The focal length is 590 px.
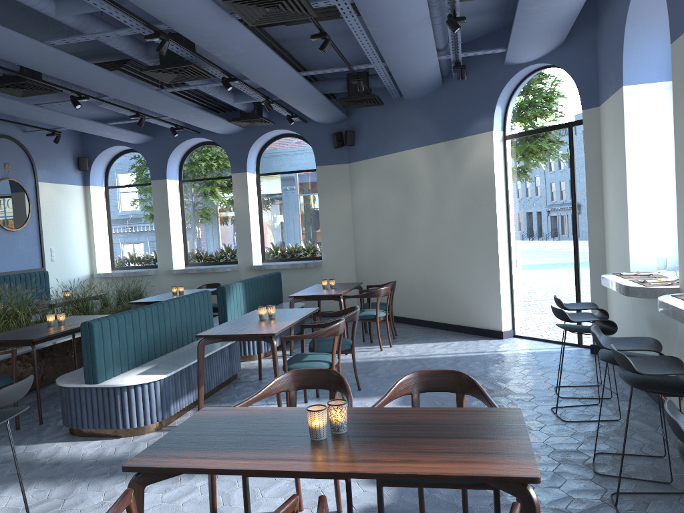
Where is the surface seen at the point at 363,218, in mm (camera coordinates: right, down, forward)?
(359, -655, 10097)

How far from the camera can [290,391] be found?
3276 millimetres

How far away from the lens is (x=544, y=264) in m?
7.30

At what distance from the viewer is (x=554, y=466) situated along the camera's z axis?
3683 mm

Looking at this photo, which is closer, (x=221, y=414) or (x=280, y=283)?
(x=221, y=414)

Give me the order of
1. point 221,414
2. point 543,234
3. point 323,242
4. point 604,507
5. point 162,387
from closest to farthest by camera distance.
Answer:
point 221,414, point 604,507, point 162,387, point 543,234, point 323,242

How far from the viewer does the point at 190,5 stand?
15.4 ft

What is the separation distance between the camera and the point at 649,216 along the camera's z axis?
211 inches

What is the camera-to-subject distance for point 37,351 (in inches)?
257

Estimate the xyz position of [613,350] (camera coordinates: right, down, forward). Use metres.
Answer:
(1.40, 0.48, 3.06)

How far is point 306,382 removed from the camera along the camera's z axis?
3288 mm

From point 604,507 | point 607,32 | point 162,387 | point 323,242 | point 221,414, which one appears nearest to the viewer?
point 221,414

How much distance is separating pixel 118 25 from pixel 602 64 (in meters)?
5.12

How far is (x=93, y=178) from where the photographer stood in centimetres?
1149

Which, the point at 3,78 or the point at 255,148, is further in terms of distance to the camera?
the point at 255,148

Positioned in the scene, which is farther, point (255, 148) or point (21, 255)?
point (255, 148)

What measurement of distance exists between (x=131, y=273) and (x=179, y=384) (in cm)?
643

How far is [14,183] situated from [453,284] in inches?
283

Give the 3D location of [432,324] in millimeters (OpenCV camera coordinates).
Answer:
(1341, 1005, 8779)

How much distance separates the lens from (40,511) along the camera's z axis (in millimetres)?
3507

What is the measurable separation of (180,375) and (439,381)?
9.34ft

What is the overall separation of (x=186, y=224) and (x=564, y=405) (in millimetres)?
8490

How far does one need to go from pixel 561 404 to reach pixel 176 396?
323 centimetres
